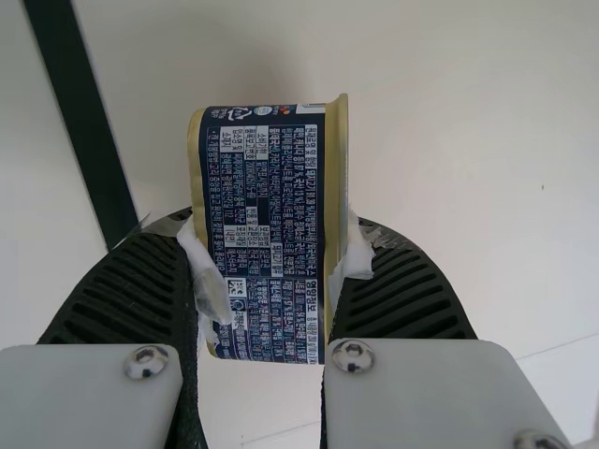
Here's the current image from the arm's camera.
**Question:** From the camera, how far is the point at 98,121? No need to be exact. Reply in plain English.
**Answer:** The distance from the camera to the point at 98,121 is 167 mm.

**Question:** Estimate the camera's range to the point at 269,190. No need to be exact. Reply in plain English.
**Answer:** Along the camera's viewing axis, the point at 269,190 is 104 mm out.

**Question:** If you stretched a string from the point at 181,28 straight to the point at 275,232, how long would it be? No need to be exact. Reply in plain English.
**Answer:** In the real scene, the point at 181,28 and the point at 275,232 are separated by 117 mm, point to point.

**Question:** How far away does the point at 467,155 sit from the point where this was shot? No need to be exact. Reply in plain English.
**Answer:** The point at 467,155 sits 212 mm from the camera.

